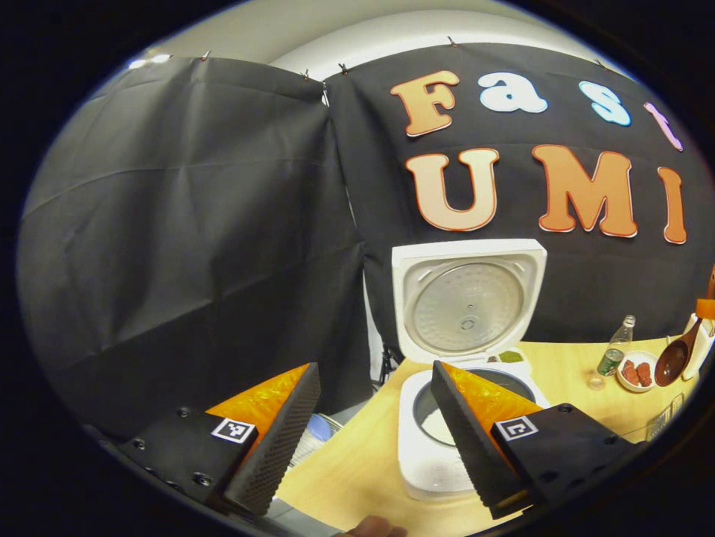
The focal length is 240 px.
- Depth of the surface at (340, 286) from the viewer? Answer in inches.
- 37.3 in.
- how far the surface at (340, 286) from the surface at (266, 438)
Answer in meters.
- ~0.886 m
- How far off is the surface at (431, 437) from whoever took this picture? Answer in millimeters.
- Looks like 223 mm.
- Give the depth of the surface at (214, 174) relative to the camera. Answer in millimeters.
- Somewhere near 524 mm.
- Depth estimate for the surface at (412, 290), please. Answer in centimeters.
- 32.9 cm from the camera.
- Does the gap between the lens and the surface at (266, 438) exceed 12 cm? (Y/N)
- N
